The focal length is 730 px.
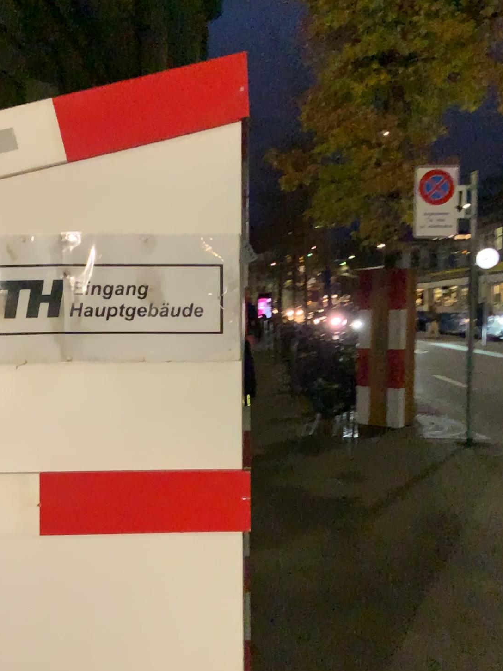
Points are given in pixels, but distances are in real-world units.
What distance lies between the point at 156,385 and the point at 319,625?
2187mm

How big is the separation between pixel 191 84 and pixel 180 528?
104cm

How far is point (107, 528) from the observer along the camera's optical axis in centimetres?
173

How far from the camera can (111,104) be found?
5.54 feet

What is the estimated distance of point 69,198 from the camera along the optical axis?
1.72 metres

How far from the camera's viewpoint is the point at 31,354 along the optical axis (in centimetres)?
172

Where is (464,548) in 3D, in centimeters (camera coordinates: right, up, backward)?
(132, -132, -456)

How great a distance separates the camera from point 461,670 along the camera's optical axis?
10.0 ft

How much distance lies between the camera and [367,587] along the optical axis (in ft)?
12.9

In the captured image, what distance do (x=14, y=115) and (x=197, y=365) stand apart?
2.37 ft

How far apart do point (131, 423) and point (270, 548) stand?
310 cm

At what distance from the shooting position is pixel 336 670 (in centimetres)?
304

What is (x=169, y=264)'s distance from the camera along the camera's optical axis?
1701mm

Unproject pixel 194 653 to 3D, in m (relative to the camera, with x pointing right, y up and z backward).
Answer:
(-0.14, -0.76, -1.76)

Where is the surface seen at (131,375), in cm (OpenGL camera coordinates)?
(-28, -10, -174)

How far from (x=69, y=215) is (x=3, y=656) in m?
1.06

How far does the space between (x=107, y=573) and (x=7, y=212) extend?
0.89 meters

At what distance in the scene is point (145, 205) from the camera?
1.73 metres
